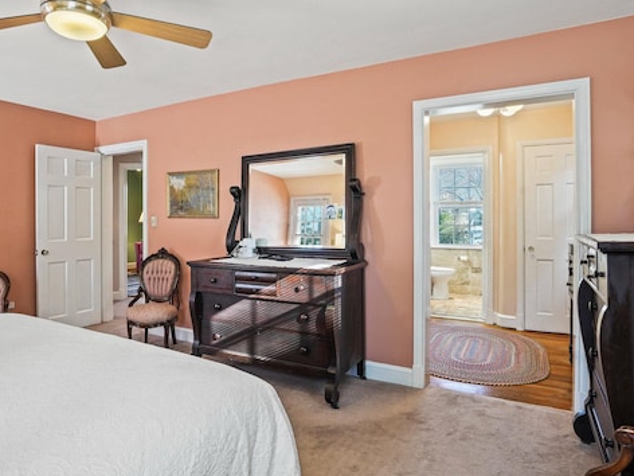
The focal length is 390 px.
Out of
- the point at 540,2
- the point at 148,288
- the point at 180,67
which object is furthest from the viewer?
the point at 148,288

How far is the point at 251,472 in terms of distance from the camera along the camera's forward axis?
1.21 m

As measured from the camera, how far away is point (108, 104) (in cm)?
396

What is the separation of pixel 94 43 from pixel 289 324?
2159mm

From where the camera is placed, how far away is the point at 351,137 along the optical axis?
3.29 meters

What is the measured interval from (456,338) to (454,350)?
0.42 m

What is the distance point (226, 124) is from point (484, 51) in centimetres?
226

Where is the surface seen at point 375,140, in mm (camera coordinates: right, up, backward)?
(454, 782, -3214)

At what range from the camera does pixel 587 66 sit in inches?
105

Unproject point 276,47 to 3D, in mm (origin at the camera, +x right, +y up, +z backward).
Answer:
(-304, 1372, -2806)

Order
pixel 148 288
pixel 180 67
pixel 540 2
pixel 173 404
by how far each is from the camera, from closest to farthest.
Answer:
1. pixel 173 404
2. pixel 540 2
3. pixel 180 67
4. pixel 148 288

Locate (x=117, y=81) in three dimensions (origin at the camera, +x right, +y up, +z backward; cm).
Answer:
(-178, 139, -332)

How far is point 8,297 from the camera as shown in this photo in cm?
378

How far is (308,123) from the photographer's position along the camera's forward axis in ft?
11.3

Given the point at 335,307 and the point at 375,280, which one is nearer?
the point at 335,307

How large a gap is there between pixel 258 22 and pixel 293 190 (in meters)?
1.42

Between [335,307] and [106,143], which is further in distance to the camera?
[106,143]

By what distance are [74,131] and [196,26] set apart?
2.85 meters

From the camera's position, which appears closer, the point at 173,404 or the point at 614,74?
the point at 173,404

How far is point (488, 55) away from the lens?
2.89 m

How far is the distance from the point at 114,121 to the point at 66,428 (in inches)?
172

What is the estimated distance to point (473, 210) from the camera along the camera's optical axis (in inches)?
249

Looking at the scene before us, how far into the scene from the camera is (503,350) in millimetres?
4093
